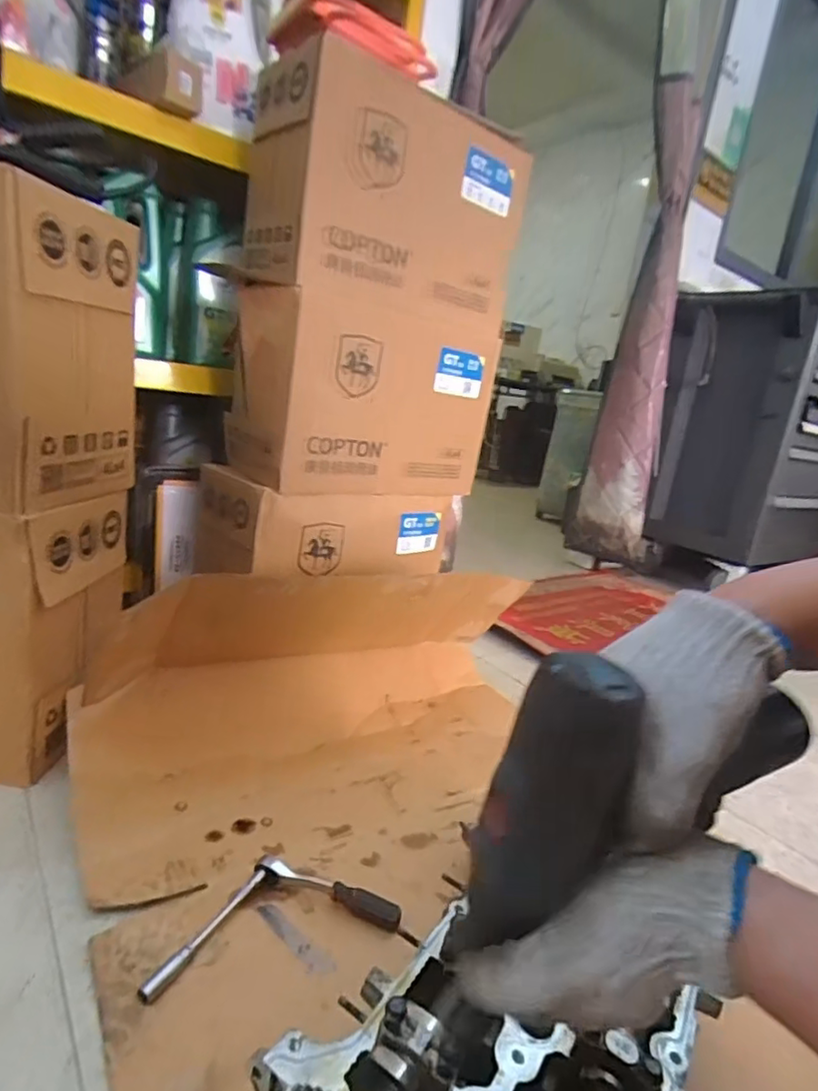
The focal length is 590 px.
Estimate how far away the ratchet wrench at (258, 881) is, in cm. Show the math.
Opposite edges: (137, 990), (401, 914)
Actual size parallel to the image plane ≈ 26.0 cm
Apparent size = √((401 − 137)² + (990 − 914)²) = 275 px
Distance from the camera = focal length × actual size ÷ apparent size = 590 × 26.0 ÷ 275 = 55.8 cm
